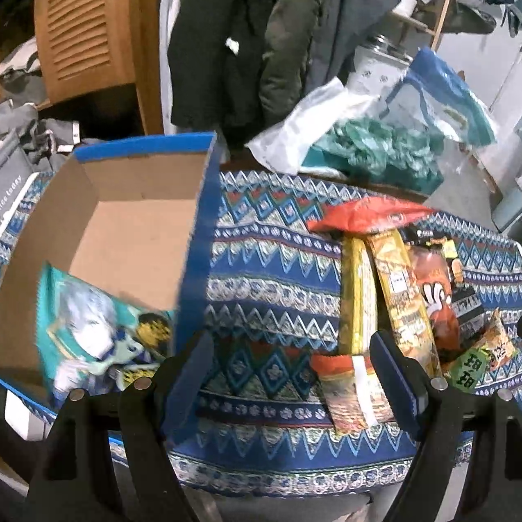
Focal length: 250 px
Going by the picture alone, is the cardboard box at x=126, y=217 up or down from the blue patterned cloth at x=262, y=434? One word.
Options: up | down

up

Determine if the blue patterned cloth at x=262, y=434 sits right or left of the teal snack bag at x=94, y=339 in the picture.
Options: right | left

right

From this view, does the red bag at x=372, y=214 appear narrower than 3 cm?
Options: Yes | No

No

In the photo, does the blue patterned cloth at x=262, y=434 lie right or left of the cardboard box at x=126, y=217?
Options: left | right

right

